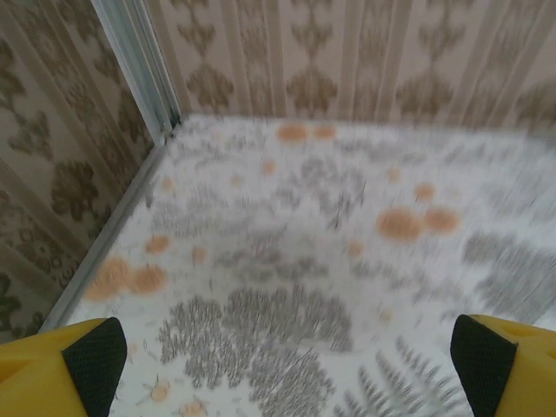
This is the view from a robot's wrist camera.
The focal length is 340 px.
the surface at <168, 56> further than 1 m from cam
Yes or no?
No

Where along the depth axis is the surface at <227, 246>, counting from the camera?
0.327 m

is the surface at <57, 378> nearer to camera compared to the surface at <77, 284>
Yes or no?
Yes

